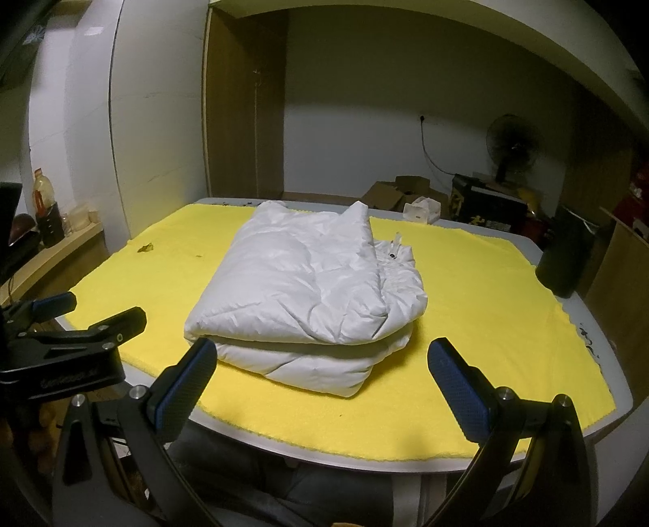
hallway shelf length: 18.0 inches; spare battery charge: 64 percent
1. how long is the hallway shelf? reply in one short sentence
the hallway shelf is 18.0 inches long.
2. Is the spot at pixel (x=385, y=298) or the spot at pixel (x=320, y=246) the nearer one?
The spot at pixel (x=385, y=298).
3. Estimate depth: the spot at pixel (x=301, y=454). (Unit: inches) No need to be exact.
10 inches.
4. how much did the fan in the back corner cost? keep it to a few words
can't tell from the photo
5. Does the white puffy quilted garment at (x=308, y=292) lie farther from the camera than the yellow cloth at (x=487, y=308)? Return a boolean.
False
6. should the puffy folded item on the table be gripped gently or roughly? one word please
gently
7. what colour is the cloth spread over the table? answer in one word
yellow
